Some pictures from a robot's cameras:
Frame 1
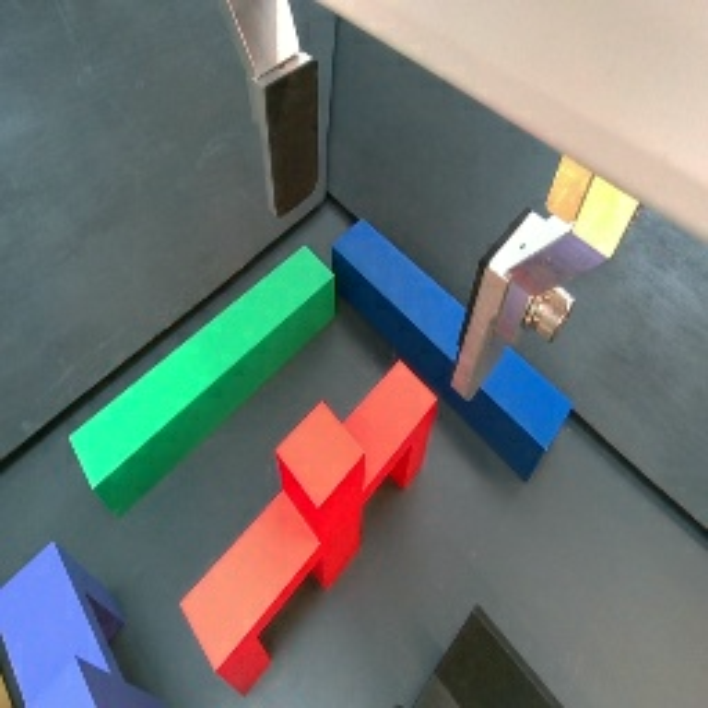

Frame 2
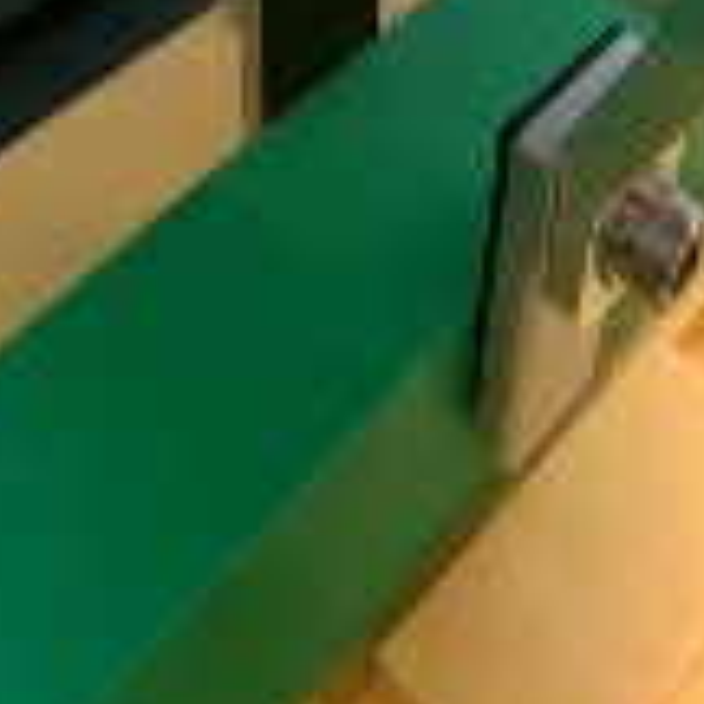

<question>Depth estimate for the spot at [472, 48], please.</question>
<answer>0.150 m</answer>
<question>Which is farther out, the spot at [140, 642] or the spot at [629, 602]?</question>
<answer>the spot at [629, 602]</answer>
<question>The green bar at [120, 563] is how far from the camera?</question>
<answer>0.104 m</answer>
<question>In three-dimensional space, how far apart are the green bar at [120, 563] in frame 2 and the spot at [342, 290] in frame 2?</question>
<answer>0.038 m</answer>
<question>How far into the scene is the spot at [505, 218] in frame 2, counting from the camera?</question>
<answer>0.113 m</answer>
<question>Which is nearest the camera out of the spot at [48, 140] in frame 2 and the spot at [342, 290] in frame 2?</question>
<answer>the spot at [342, 290] in frame 2</answer>
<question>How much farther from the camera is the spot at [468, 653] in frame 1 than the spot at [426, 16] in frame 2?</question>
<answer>0.076 m</answer>
